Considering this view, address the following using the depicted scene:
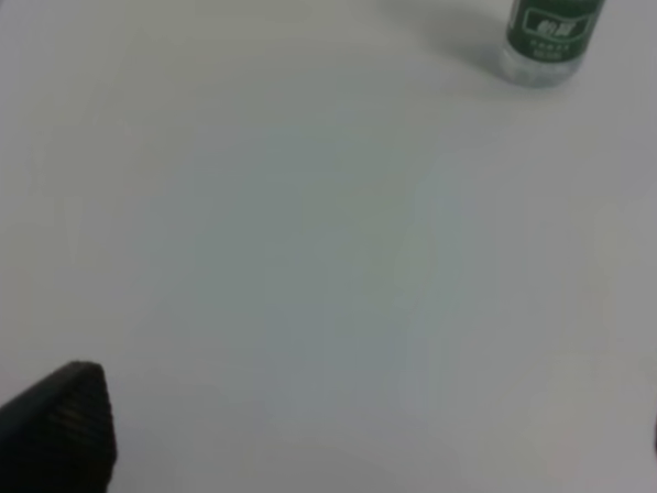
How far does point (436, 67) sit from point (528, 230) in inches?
6.34

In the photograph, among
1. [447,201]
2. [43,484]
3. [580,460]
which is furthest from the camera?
[447,201]

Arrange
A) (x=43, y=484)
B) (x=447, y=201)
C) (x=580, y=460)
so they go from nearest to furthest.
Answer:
(x=43, y=484) → (x=580, y=460) → (x=447, y=201)

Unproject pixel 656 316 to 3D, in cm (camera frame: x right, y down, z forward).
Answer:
(18.2, 3.9, 37.0)

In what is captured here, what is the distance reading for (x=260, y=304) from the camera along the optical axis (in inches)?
14.59

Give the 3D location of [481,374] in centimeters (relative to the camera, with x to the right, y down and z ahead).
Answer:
(7.9, 6.7, 34.6)

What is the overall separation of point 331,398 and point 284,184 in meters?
0.151

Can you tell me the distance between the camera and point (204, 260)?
389mm

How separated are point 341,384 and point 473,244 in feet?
0.403

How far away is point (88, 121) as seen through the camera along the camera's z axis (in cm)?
45.8

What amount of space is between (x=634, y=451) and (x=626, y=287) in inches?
3.92

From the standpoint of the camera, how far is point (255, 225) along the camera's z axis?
1.332 ft

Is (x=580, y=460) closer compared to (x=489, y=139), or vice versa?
(x=580, y=460)

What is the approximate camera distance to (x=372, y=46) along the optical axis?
515mm

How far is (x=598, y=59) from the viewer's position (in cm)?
51.2

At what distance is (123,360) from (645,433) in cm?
26.4

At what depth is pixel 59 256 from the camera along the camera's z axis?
1.273 feet

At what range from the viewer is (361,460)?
31.6 cm

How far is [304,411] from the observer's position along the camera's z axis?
1.087 feet

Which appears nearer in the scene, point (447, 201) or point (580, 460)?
point (580, 460)

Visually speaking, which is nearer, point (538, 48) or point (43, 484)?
point (43, 484)

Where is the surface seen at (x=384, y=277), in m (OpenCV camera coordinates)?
(0.032, 0.018, 0.383)

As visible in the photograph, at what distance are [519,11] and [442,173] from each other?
11.0 cm
